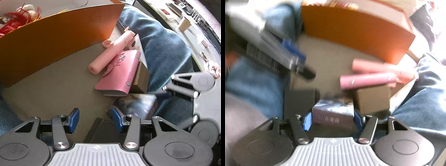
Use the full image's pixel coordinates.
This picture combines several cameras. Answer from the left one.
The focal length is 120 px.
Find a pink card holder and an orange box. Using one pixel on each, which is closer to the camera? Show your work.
Pink card holder: pixel (121, 73), depth ~ 21.5 cm
Orange box: pixel (48, 40), depth ~ 18.1 cm
Depths: 18.1 < 21.5
Closer to the camera: orange box
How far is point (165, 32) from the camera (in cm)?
26.1
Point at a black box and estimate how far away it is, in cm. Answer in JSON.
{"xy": [103, 131], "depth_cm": 19.2}
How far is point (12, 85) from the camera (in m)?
0.203
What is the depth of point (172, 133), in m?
0.064
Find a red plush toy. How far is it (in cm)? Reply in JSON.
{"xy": [10, 22], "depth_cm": 17.4}
